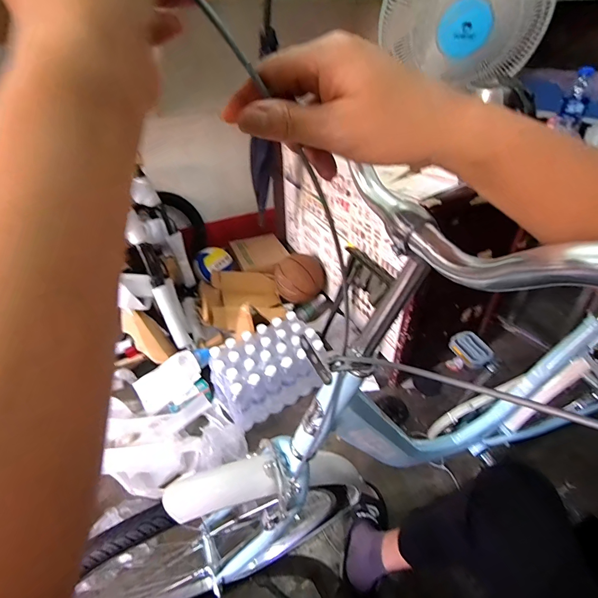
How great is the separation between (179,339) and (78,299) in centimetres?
132.7

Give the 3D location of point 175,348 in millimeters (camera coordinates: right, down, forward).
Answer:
(-506, 202, 1441)

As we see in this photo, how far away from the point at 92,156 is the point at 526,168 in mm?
229

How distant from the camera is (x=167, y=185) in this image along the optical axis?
178.5 cm

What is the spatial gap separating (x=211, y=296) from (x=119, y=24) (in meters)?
1.469

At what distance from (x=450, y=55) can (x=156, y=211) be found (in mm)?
1288

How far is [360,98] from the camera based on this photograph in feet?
0.654

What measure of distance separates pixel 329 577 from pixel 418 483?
1.147ft

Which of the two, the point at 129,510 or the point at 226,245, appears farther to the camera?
the point at 226,245

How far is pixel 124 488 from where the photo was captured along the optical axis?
3.220ft

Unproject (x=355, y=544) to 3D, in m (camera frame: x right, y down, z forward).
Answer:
(0.138, 0.595, 0.857)

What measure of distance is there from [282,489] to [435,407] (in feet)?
3.104

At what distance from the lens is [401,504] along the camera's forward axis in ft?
3.307

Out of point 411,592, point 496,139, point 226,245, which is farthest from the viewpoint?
point 226,245

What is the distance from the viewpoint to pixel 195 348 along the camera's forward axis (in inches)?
56.71

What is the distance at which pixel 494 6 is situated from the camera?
927 mm

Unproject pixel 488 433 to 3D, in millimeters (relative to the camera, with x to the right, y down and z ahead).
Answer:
(467, 332, 868)

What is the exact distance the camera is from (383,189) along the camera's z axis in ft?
1.033

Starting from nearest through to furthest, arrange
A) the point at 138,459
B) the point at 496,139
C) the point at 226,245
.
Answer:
the point at 496,139 < the point at 138,459 < the point at 226,245

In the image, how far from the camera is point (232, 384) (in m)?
1.100

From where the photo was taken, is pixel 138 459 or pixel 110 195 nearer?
pixel 110 195

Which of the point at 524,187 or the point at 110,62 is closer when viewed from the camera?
the point at 110,62

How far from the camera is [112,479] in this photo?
1.030m
